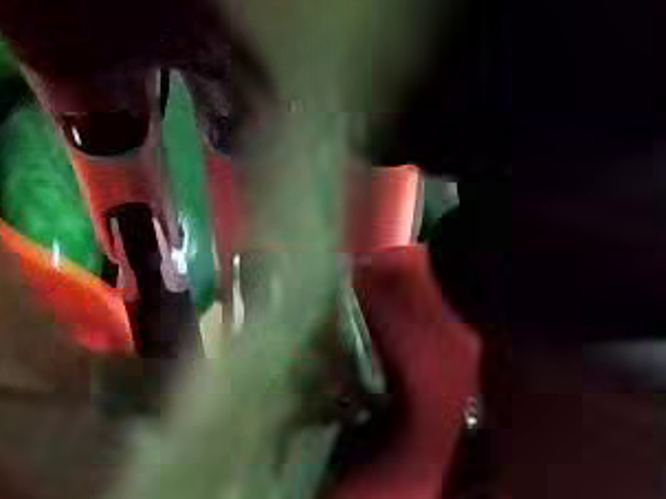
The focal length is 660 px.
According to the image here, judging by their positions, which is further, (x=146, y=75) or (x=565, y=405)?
(x=146, y=75)

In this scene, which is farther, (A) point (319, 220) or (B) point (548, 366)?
(A) point (319, 220)

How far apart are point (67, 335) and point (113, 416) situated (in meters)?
0.016

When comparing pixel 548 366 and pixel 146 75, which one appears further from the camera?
pixel 146 75

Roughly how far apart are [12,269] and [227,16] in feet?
0.120

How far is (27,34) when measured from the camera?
8.3 centimetres

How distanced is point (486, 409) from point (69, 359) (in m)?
0.052

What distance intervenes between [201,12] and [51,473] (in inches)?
2.04

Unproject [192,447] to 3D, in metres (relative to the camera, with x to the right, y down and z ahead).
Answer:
(-0.015, 0.022, 0.071)

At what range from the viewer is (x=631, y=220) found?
4.4 cm

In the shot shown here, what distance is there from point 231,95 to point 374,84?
0.058 feet

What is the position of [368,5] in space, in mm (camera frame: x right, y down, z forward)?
(4, -25, 78)

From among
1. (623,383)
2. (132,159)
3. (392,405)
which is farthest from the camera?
(132,159)

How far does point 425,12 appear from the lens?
0.080 m

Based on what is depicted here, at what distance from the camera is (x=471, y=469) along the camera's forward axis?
68 mm

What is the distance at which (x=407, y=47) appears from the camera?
0.083 metres

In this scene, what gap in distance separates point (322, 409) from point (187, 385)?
0.90 inches

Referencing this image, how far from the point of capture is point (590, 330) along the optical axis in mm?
48

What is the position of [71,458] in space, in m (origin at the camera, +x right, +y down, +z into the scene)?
(-0.029, 0.023, 0.073)

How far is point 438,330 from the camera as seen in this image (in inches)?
3.21

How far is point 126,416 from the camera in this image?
7.7cm

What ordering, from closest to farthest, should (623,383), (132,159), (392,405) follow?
(623,383) < (392,405) < (132,159)

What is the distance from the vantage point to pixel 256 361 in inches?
3.02
